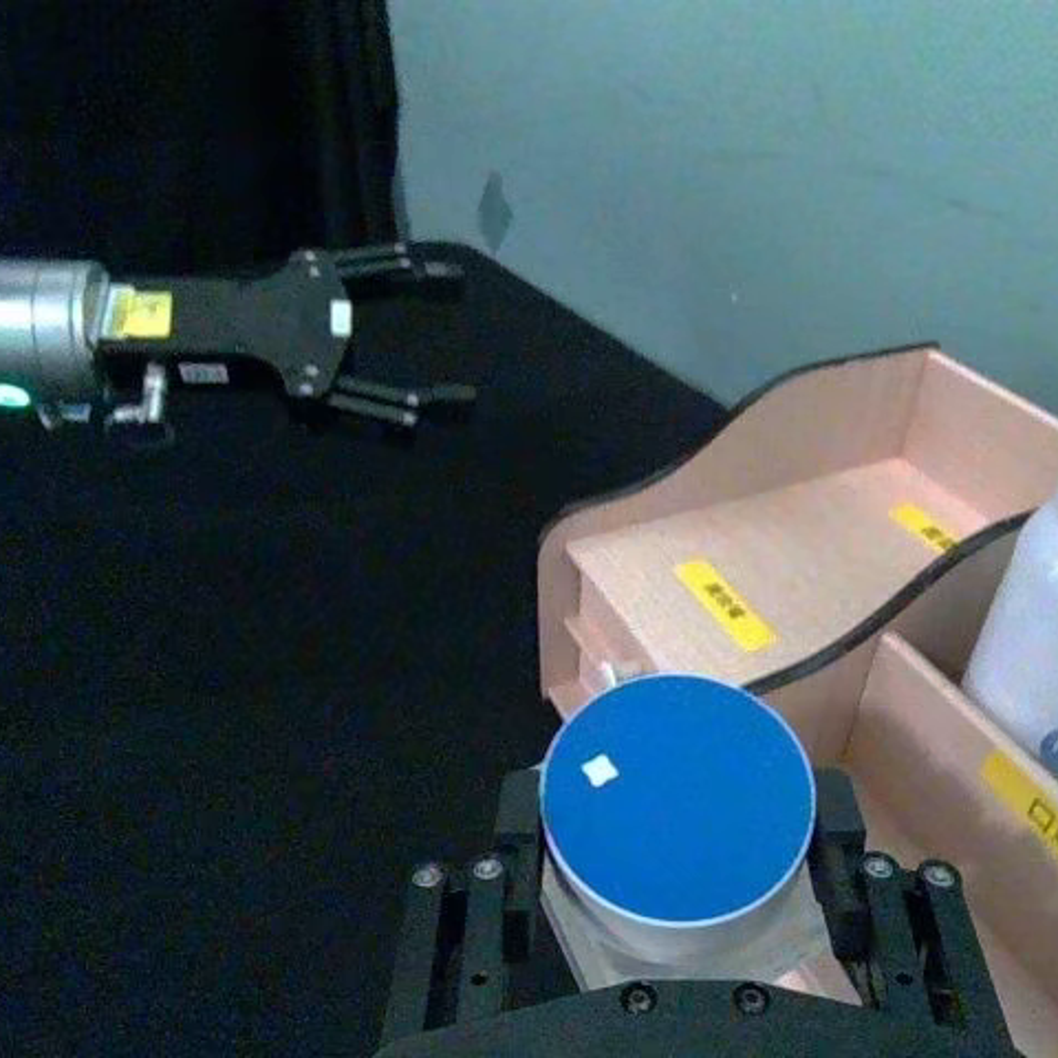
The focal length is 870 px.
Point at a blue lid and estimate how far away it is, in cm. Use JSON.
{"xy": [677, 781], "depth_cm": 14.8}
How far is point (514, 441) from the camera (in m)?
0.563
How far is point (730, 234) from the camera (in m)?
0.563
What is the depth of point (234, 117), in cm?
85.3
